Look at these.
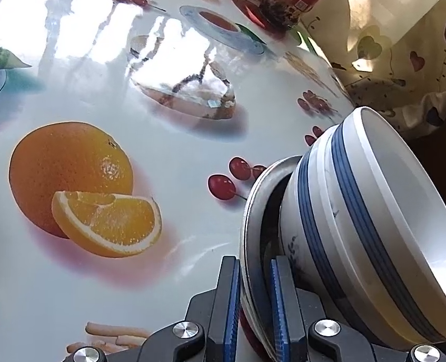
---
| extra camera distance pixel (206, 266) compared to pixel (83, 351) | 97 millimetres |
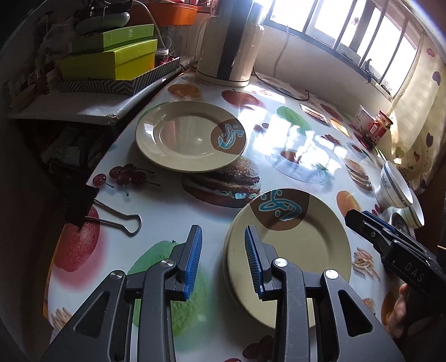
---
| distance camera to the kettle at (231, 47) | 240 millimetres |
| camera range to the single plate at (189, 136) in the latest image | 219 millimetres |
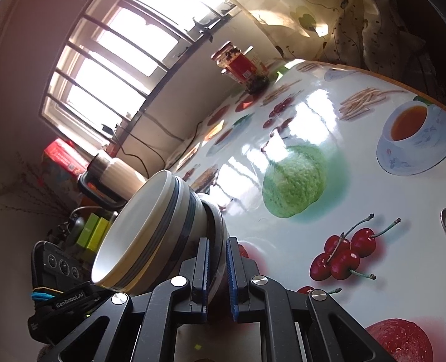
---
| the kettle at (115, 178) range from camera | 548 millimetres |
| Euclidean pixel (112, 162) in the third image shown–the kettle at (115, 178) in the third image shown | 61 millimetres |
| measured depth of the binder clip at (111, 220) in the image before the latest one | 145 millimetres |
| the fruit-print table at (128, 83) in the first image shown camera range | 198 millimetres |
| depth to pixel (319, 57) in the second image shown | 432 millimetres |
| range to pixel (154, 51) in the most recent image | 608 millimetres |
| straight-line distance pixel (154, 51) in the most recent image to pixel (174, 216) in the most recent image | 779 millimetres |
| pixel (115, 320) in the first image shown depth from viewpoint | 122 millimetres |
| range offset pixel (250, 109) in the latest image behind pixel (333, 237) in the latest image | 263 millimetres |
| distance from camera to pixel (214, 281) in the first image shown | 163 millimetres |
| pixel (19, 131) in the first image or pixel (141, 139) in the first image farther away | pixel (141, 139) in the first image |
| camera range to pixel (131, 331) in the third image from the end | 124 millimetres |
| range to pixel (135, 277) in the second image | 71 millimetres |
